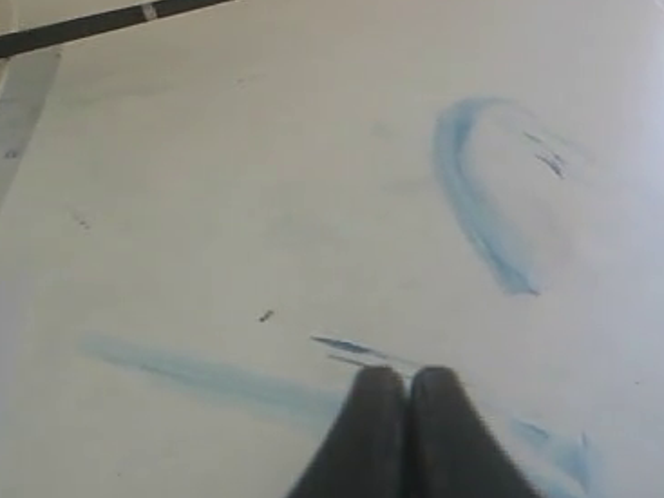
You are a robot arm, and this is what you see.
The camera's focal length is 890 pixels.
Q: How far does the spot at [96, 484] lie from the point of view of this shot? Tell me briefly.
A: Around 29.0 centimeters.
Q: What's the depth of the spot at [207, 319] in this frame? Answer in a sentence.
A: The spot at [207, 319] sits about 34.6 centimeters away.
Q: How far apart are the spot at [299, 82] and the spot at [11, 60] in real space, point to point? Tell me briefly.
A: Looks like 16.2 centimeters.
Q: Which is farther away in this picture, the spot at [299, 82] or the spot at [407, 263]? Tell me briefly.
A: The spot at [299, 82].
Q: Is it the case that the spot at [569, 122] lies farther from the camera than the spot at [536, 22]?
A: no
